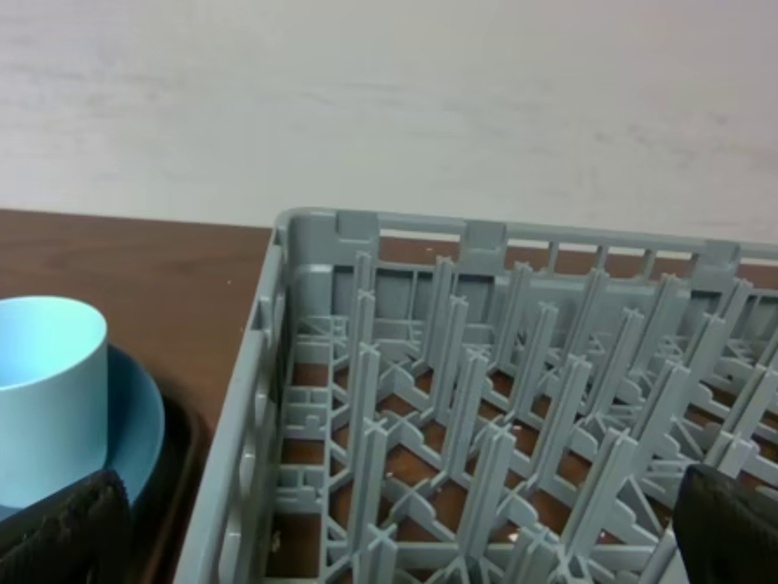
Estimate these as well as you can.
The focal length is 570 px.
Query: Say how far the tool tip is from the light-blue cup.
Result: 26.4 centimetres
